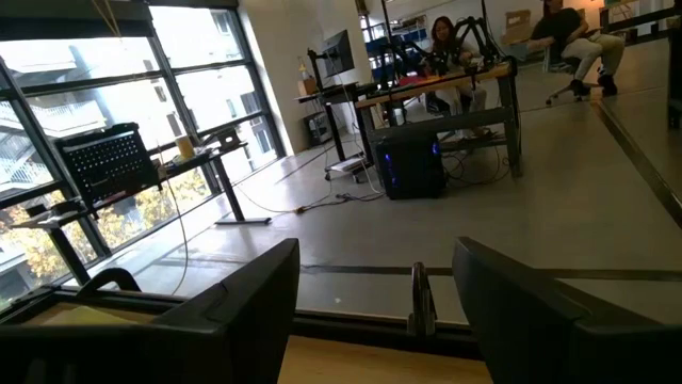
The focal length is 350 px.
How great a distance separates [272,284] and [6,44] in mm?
3947

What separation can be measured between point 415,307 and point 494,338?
0.273 m

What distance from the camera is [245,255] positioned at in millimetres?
2509

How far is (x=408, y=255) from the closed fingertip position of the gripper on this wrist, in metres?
1.856

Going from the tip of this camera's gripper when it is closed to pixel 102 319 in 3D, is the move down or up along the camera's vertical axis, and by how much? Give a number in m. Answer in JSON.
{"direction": "down", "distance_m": 0.137}

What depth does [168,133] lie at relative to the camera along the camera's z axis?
3.858 metres

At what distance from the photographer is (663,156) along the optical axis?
214.3 cm

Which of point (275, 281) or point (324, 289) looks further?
point (324, 289)

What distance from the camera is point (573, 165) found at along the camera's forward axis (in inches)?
93.34

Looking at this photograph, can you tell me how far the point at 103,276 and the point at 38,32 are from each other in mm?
3342

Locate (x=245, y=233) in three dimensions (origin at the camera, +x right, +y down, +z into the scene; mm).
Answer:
(-847, 335, 2941)

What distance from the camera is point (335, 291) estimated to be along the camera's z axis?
179.7cm

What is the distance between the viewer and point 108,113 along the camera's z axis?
332.4 cm

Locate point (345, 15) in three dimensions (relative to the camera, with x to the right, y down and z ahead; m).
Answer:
(0.003, -1.824, 3.542)

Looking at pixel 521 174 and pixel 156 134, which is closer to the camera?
pixel 521 174

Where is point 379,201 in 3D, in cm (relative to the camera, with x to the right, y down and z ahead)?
(27.4, 6.0, 277.7)

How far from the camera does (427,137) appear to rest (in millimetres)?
2606

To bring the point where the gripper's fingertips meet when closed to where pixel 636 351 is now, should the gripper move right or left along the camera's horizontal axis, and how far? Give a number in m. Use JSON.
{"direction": "right", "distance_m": 0.029}

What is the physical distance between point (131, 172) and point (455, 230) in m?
2.025

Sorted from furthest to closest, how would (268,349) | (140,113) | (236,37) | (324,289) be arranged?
(236,37) > (140,113) > (324,289) > (268,349)

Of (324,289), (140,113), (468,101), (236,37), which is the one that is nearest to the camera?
(324,289)

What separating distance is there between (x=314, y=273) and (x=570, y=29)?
3254 mm

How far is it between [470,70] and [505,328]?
2.572 meters

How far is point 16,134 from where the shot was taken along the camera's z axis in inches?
105.90

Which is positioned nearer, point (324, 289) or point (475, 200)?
point (324, 289)

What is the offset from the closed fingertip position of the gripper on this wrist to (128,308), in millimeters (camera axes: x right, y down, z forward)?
(-329, 150, 394)

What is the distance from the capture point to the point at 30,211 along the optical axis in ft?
8.756
